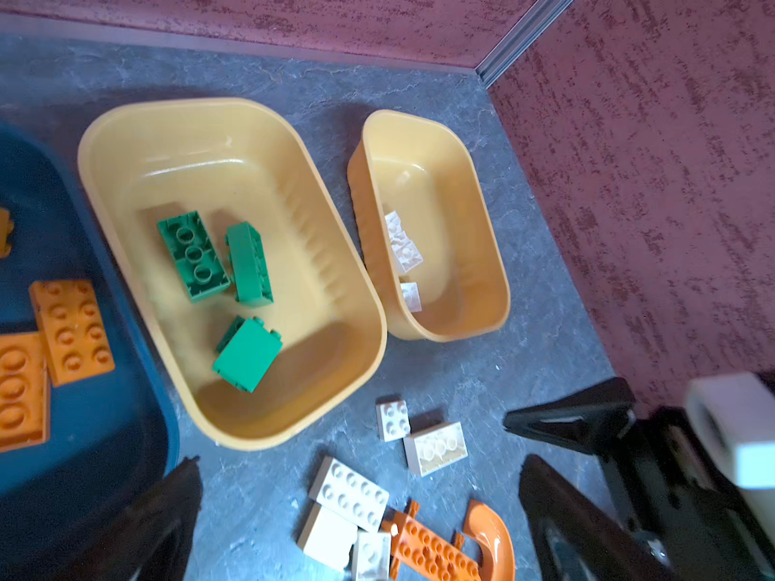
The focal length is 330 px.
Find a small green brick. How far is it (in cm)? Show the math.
Location: (200, 269)
Endpoints: (177, 216), (212, 294)
Size in pixels = sqrt((212 - 177)^2 + (294 - 216)^2) = 85 px
Physical size: about 6.7 cm
Distance = focal length * physical size / size in pixels = 330 * 6.7 / 85 = 26.0 cm
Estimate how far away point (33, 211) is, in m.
0.234
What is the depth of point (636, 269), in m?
0.567
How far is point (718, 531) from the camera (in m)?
0.158
